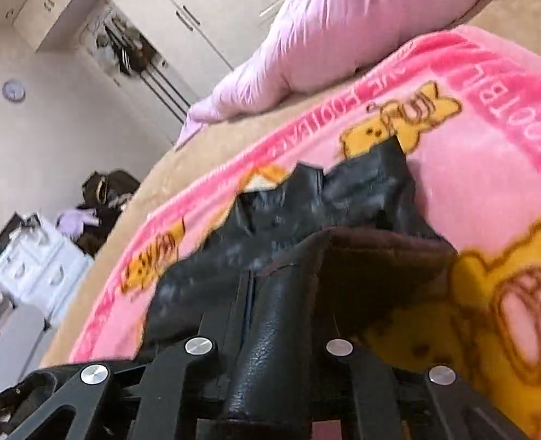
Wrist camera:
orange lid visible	No
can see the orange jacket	No
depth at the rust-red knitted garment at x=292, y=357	Not in the image
